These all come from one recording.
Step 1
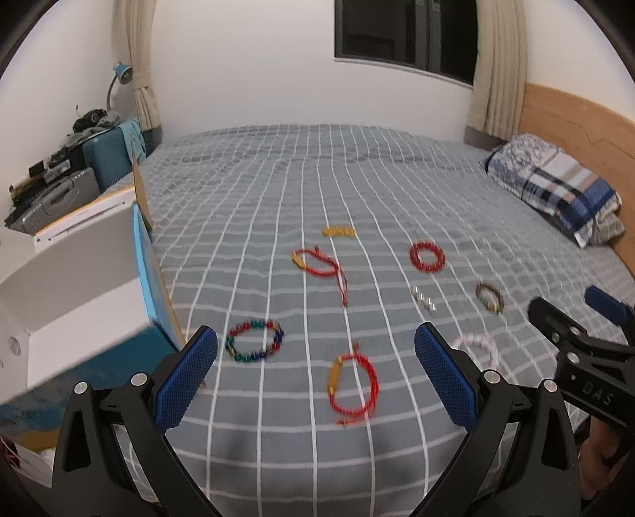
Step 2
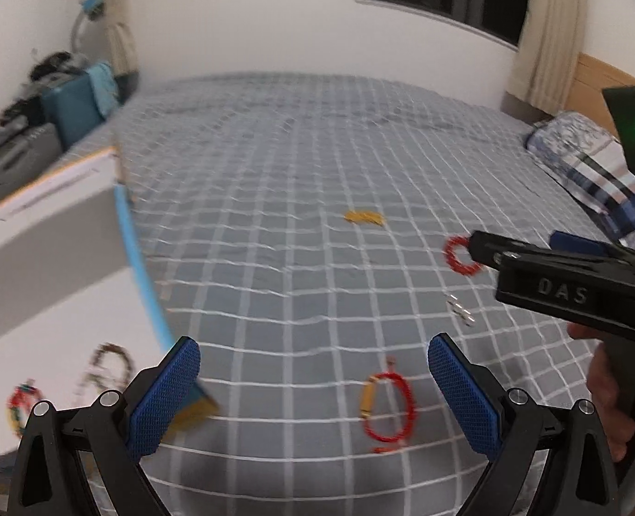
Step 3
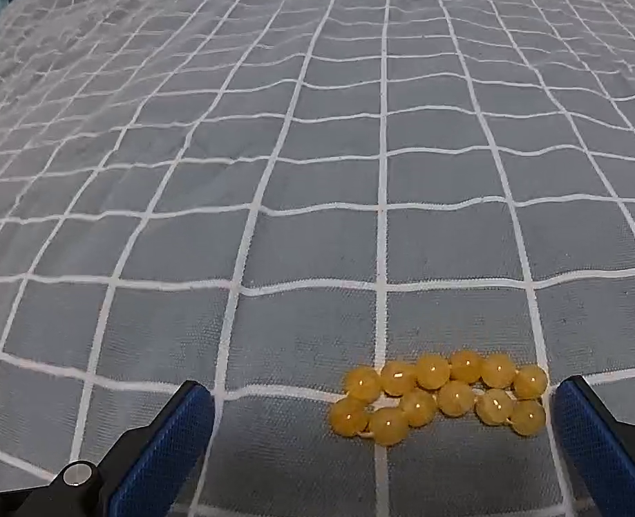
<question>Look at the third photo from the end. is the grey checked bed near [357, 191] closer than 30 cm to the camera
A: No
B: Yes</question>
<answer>A</answer>
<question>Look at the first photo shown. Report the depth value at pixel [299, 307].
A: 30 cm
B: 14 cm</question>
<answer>A</answer>
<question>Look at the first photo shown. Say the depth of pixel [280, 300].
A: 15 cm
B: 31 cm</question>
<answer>B</answer>
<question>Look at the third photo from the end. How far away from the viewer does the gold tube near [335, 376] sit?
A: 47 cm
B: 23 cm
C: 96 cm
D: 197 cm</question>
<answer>B</answer>
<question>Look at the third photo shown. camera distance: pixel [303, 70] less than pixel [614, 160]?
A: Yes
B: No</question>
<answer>B</answer>
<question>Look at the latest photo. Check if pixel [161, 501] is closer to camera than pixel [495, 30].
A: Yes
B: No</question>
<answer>A</answer>
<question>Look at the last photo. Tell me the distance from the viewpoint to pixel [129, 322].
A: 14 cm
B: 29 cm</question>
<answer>A</answer>
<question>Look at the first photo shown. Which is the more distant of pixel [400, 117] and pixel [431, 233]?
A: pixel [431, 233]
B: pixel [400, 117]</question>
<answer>B</answer>
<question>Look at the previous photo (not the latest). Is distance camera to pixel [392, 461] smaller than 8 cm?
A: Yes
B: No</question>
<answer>B</answer>
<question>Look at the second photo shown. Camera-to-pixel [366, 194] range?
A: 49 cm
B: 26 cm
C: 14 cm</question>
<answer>A</answer>
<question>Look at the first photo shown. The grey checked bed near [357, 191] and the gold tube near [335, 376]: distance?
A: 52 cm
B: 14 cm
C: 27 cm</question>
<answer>A</answer>
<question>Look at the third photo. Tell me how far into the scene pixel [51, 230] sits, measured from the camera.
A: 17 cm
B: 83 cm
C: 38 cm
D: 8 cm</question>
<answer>A</answer>
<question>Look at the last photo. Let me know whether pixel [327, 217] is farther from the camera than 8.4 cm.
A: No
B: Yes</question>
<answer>B</answer>
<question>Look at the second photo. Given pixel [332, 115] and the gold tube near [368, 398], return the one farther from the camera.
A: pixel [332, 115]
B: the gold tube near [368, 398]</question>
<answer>A</answer>
